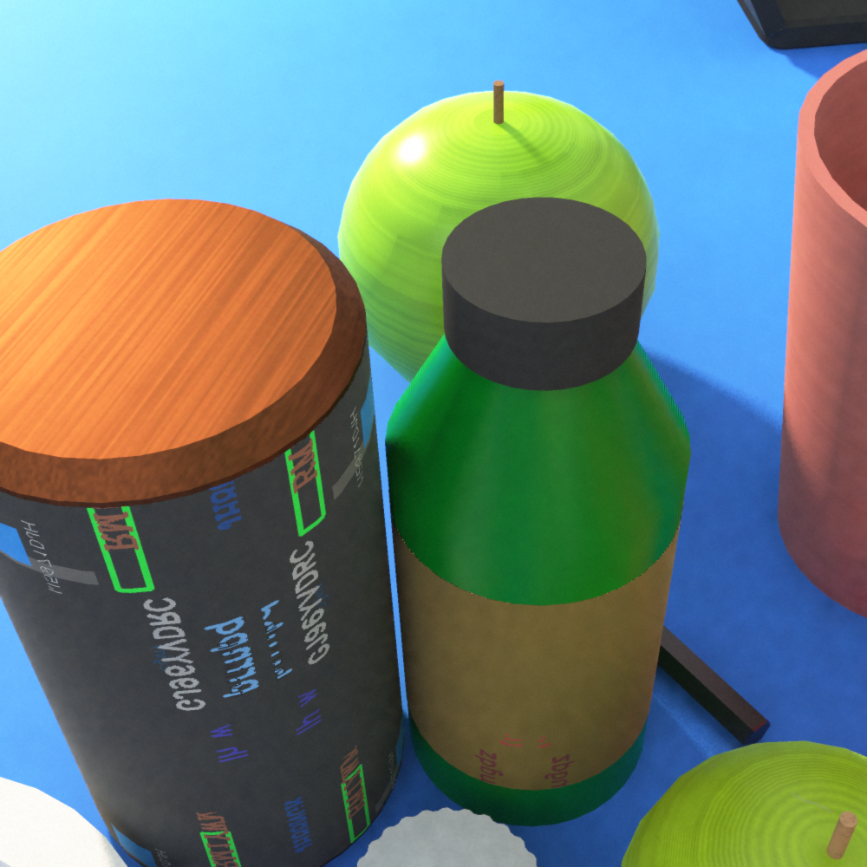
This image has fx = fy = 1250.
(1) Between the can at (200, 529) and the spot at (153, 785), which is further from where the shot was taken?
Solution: spot at (153, 785)
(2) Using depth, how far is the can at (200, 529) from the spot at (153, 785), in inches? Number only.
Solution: 2.7
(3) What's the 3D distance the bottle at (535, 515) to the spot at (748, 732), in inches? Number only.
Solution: 3.9
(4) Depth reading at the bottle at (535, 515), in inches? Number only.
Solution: 7.5
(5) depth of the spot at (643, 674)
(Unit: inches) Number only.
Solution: 9.2
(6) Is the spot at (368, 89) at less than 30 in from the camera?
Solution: yes
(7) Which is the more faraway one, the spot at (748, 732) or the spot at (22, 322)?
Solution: spot at (748, 732)
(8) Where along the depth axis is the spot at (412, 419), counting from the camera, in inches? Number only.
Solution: 8.0
